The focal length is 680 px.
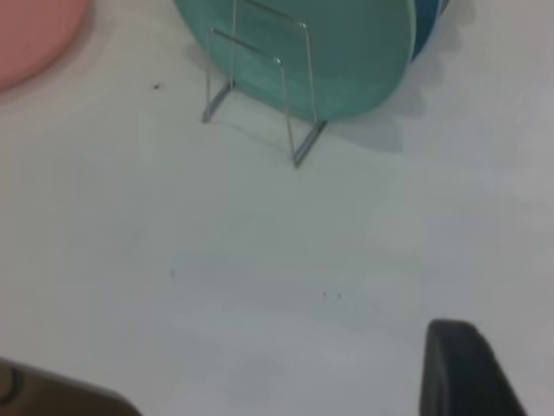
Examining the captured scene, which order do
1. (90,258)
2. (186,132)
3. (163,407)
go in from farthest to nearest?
(186,132)
(90,258)
(163,407)

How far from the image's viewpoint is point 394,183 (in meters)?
0.507

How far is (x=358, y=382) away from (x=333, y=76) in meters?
0.222

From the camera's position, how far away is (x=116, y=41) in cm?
58.8

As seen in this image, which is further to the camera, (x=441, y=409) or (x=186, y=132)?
(x=186, y=132)

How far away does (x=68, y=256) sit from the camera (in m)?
0.480

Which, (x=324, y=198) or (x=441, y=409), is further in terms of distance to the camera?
(x=324, y=198)

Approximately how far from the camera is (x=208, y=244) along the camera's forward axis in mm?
483

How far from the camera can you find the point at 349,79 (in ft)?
1.650

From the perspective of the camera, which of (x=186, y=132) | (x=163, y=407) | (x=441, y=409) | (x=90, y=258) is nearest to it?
(x=441, y=409)

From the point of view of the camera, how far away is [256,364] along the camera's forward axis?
43.7 centimetres

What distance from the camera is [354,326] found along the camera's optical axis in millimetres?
449

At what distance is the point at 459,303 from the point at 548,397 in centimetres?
7.5

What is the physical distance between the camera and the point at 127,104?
0.551 meters

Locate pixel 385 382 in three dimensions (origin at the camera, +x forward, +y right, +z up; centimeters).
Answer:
(43.0, 6.7, -10.8)

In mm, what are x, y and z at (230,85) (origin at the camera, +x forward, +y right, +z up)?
(554, -38, 100)

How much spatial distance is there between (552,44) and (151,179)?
0.345 m

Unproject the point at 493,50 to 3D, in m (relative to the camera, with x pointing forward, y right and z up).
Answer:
(0.573, 0.178, 0.130)

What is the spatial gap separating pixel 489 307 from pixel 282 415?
0.500 feet

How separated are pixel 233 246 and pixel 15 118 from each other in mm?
215

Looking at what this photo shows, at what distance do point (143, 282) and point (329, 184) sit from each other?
0.500 feet

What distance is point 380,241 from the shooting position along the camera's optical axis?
0.482 meters

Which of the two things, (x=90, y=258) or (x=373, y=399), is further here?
(x=90, y=258)
